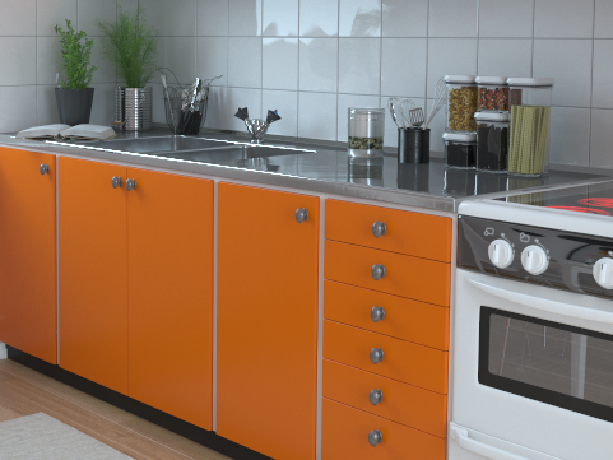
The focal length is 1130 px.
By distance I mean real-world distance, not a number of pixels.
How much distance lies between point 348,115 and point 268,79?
626mm

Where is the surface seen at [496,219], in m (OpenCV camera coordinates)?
(0.42, -0.03, 2.58)

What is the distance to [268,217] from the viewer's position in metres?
3.09

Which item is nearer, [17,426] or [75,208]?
[17,426]

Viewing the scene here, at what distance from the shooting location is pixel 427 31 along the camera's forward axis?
348 cm

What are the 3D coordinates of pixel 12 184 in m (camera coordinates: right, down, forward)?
(-1.08, -0.16, 4.06)

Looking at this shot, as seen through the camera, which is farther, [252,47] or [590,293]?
[252,47]

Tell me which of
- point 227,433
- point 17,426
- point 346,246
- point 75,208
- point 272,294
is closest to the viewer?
point 346,246

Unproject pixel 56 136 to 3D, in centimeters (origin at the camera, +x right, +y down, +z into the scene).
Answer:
(-88, -33, 392)

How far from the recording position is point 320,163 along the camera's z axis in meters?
3.28

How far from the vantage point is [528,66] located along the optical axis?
128 inches

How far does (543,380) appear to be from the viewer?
2.53 meters

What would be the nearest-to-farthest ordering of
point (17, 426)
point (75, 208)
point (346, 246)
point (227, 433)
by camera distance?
point (346, 246)
point (227, 433)
point (17, 426)
point (75, 208)

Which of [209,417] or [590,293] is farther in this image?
[209,417]

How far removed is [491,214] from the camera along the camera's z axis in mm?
2570

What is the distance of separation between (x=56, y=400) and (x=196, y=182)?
1027mm

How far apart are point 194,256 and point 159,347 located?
0.35m

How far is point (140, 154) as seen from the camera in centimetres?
348

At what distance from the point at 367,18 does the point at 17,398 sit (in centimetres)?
173

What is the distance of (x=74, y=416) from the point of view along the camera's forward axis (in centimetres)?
367

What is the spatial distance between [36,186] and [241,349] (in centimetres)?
116

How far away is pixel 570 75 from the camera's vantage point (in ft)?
10.4

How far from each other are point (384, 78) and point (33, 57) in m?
1.41
